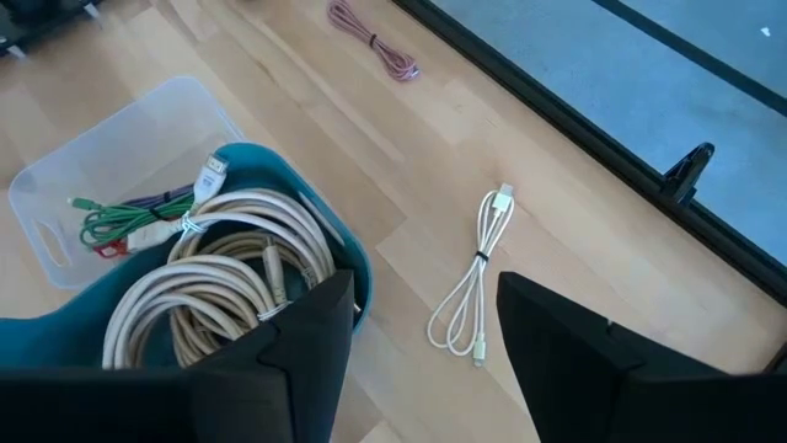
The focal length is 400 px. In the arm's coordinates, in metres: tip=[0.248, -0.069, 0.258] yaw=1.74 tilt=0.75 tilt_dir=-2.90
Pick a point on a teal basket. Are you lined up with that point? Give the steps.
Teal basket: pixel (55, 339)
Spot straight below the gripper: (425, 356)
Error right in the picture ≈ -0.299 m
Error up in the picture ≈ 0.009 m
Picture right, in the arm's axes = (cos(yaw), sin(yaw)) = (cos(1.74), sin(1.74)) = (-0.168, 0.986)
Picture up, in the arm's axes = (-sin(yaw), cos(yaw)) = (-0.986, -0.168)
Move = error right × picture right + error up × picture up = -0.299 × (-0.168, 0.986) + 0.009 × (-0.986, -0.168) = (0.041, -0.296) m
Goal = tip + move = (0.248, -0.069) + (0.041, -0.296) = (0.289, -0.365) m
Distance to move = √(0.041² + (-0.296)²) = 0.299 m
Lined up (within 0.02 m)? 0.299 ≥ 0.02, so no
